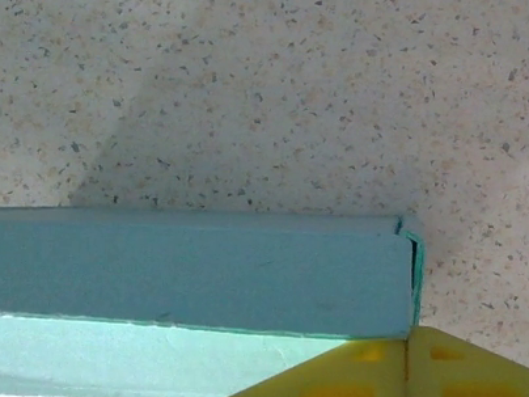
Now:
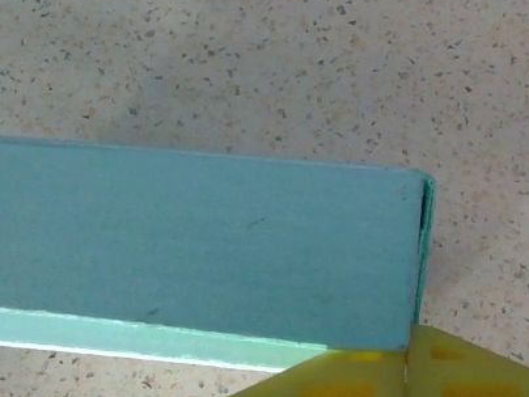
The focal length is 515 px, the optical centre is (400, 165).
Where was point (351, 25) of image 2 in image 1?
[318, 6]
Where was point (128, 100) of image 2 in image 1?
[111, 92]
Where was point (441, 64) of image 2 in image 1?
[407, 39]
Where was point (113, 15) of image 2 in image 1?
[85, 9]
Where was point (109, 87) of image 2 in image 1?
[91, 81]
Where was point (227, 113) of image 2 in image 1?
[206, 99]
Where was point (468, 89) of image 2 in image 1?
[433, 63]
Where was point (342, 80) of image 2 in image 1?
[313, 61]
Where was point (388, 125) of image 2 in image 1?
[359, 101]
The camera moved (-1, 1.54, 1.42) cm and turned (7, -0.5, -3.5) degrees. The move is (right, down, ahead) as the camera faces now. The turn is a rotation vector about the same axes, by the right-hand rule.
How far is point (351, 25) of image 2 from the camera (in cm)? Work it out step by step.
Match in image 1: (318, 6)
Lens distortion: small
Without the rotation = (318, 6) rotated by (-7, 0.5, 3.5) degrees = (333, 68)
Shift in y = 68 - 25 = 43 px
Pixels from centre = 68 - 165 = -97 px
Depth = (focal length × move down - pixels from centre × move ahead) / shift = (515 × 1.54 - (-97) × 1.42) / 43 = (793.1 - (-137.74)) / 43 = 930.84 / 43 = 21.6 cm
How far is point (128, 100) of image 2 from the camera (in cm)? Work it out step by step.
Match in image 1: (111, 92)
Lens distortion: small
Without the rotation = (111, 92) rotated by (-7, 0.5, 3.5) degrees = (123, 139)
Shift in y = 139 - 100 = 39 px
Pixels from centre = 139 - 165 = -26 px
Depth = (focal length × move down - pixels from centre × move ahead) / shift = (515 × 1.54 - (-26) × 1.42) / 39 = (793.1 - (-36.92)) / 39 = 830.02 / 39 = 21.3 cm
